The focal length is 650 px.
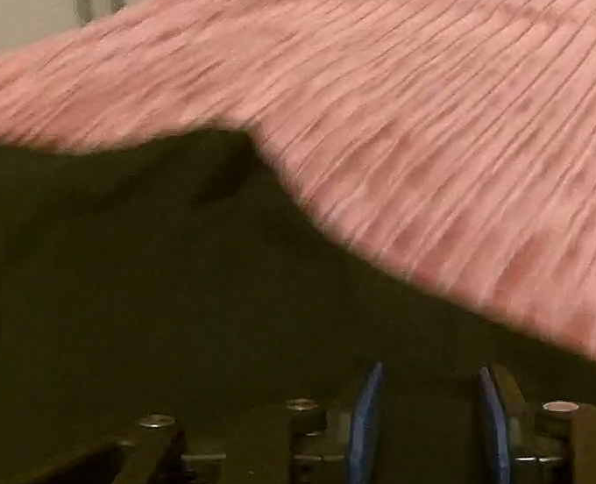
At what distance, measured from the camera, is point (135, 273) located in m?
0.181

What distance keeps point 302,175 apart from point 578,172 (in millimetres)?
98

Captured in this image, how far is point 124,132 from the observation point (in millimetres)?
280

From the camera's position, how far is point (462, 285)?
182mm

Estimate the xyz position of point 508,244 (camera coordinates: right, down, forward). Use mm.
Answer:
(64, 1, 192)

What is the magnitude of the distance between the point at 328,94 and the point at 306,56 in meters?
0.042

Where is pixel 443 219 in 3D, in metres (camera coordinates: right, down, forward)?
(0.046, -0.007, 0.206)

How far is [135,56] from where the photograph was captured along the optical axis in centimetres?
35.0

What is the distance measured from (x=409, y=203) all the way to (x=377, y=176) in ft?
0.062

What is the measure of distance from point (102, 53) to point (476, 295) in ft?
0.919

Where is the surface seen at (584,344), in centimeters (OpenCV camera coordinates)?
(7.4, 2.7, 15.9)

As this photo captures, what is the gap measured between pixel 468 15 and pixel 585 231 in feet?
0.602

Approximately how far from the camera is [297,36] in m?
0.339

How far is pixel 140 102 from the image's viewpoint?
30.3 cm

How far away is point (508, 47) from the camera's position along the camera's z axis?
29.5 centimetres

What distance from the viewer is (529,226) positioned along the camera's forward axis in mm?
197

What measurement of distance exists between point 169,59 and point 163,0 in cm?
13.4

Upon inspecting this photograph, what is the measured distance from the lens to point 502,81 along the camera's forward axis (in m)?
0.271
